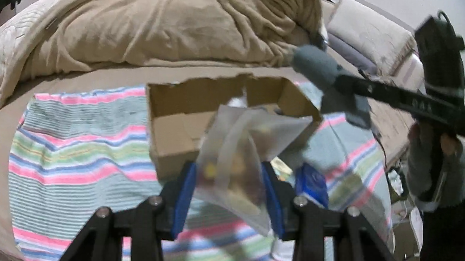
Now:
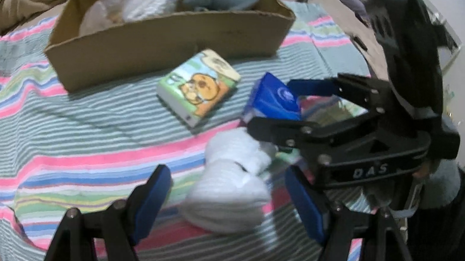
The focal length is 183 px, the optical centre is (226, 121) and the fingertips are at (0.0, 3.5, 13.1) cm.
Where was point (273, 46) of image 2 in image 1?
[305, 138]
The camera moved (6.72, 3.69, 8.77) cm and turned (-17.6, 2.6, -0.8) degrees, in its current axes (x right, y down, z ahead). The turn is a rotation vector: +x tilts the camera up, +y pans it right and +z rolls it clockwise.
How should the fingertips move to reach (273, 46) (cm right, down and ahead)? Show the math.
In image 1: (305, 138)
Lens distortion: too large to triangulate
Estimated depth ≈ 20.3 cm
Right of the camera ≈ 5.7 cm
Down from the camera ≈ -9.1 cm
Offset = (right, down, depth) − fingertips = (5.7, -9.1, 20.3) − (0.0, 3.5, 13.1) = (5.7, -12.6, 7.2) cm
Between the fingers? no
